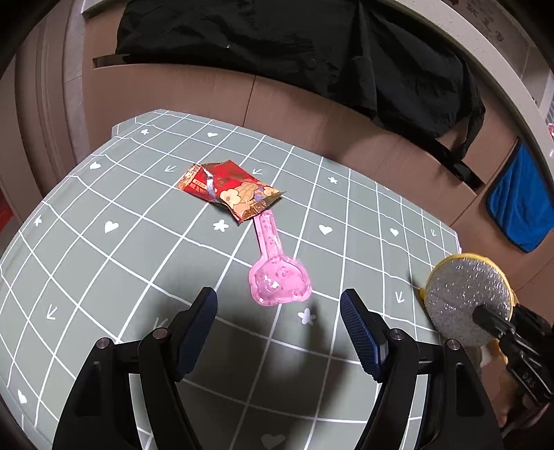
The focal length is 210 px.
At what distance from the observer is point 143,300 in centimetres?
12.2

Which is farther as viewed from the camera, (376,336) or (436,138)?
(436,138)

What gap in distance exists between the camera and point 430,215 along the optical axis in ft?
1.015

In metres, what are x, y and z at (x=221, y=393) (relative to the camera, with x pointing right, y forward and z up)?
(-0.035, 0.101, -0.098)

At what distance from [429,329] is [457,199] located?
0.868 feet

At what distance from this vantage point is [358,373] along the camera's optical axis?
0.129 metres

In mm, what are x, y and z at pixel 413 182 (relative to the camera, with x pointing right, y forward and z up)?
(229, 300, 87)

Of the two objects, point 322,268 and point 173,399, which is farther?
point 322,268

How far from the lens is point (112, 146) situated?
0.206 meters

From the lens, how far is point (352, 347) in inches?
5.62

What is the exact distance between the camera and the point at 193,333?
0.076 m

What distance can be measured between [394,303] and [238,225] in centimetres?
16.9

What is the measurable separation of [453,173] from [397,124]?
0.460 ft

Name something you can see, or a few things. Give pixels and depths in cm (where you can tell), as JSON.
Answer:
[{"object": "worktop", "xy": [104, 270], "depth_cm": 12.2}, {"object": "black garment", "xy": [277, 37]}, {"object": "blue cloth", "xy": [519, 204]}]

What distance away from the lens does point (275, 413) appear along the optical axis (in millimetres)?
100

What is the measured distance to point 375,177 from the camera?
1.043 ft

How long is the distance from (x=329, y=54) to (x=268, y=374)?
33.4cm

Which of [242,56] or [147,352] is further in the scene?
[242,56]
